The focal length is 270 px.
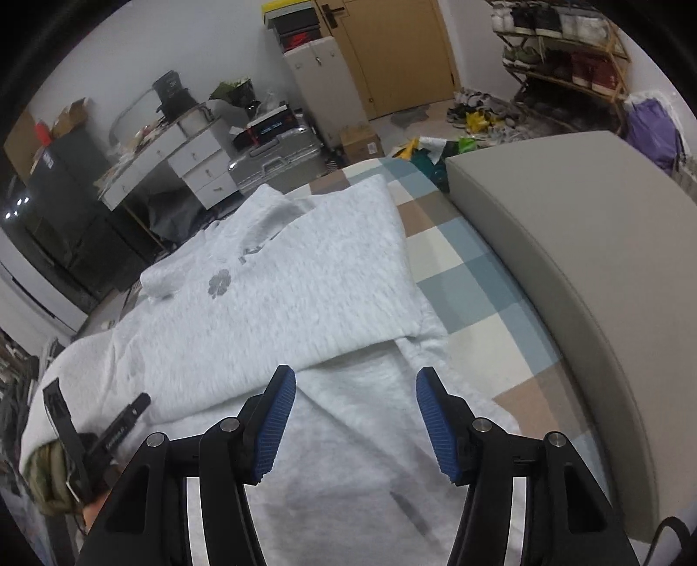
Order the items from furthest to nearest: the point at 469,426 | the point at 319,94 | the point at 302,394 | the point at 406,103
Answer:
the point at 406,103
the point at 319,94
the point at 302,394
the point at 469,426

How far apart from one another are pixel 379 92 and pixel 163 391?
200.4 cm

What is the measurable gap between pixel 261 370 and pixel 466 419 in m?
0.172

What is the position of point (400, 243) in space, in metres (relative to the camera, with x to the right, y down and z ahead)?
(0.041, -0.052, 0.237)

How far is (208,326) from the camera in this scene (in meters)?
0.255

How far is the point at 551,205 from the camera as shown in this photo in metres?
0.180

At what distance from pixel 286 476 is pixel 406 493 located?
8.9 cm

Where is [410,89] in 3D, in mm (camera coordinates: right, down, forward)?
(388, -1503, 1451)

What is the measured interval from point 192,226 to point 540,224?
186.5 cm

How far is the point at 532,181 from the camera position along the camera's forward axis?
7.94 inches

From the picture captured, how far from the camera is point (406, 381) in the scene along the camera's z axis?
0.180 meters

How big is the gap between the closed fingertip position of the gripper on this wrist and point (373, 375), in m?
0.065

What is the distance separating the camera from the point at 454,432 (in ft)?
0.237

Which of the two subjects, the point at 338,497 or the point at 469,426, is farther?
the point at 338,497

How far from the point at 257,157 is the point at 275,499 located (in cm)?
132.4

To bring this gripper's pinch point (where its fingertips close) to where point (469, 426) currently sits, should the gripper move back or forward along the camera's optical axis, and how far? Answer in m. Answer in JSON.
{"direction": "back", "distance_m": 0.056}

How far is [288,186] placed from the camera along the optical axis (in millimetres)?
1250

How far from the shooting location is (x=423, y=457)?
0.475 feet

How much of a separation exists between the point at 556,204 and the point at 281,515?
13.28 inches

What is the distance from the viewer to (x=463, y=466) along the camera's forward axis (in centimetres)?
6.1

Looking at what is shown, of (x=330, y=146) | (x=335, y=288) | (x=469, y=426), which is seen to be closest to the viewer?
(x=469, y=426)

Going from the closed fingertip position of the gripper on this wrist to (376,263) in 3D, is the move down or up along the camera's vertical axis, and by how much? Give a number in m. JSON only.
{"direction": "up", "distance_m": 0.069}

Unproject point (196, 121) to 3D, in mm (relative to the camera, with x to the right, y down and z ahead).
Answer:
(-878, -983, 1042)

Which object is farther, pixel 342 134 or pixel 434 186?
pixel 342 134

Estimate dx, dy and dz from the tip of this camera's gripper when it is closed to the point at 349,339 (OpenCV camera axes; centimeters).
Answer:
(-0.6, -0.7, 7.1)

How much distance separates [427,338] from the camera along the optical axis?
18.6cm

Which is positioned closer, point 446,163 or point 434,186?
point 446,163
